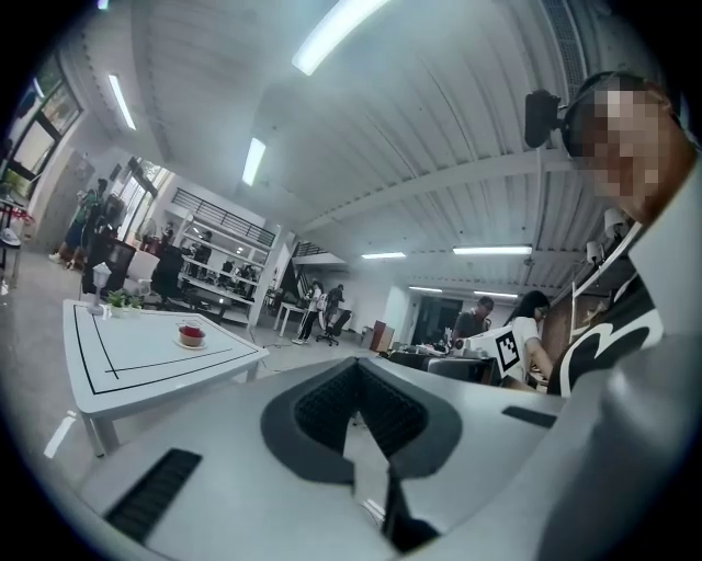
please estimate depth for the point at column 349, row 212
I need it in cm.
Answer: 292.2 cm
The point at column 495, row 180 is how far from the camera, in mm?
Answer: 1392 mm
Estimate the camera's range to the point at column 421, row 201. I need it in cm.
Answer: 221.9 cm
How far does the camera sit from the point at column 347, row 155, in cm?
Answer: 180.7 cm
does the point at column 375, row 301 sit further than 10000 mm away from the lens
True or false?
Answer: False
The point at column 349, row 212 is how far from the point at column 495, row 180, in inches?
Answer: 90.4 in
